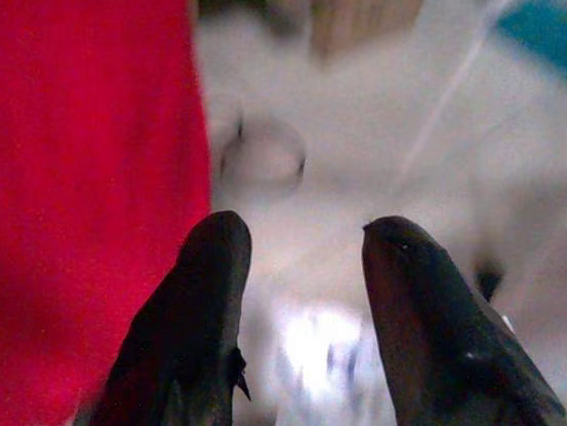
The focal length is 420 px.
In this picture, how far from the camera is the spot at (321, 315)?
about 28.6 inches
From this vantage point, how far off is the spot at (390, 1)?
about 37.6 inches
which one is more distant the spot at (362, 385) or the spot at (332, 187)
the spot at (332, 187)
